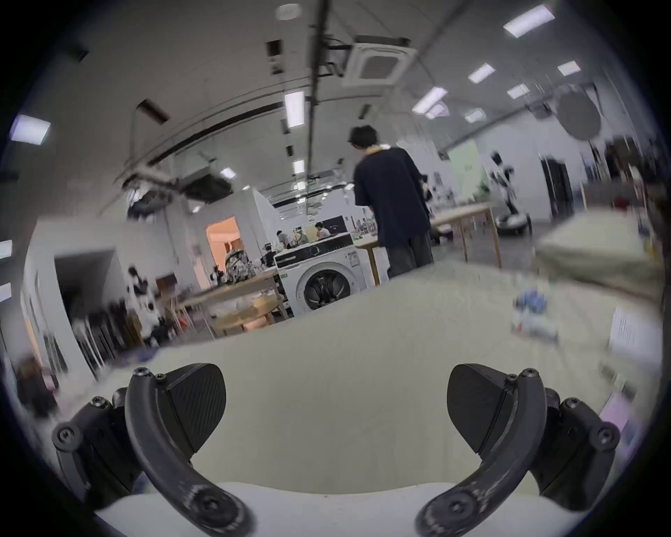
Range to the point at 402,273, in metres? 1.33 meters
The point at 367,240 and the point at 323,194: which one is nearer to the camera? the point at 367,240
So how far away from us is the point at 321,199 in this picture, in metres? 8.42 meters
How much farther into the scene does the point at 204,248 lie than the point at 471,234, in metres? 1.78 meters
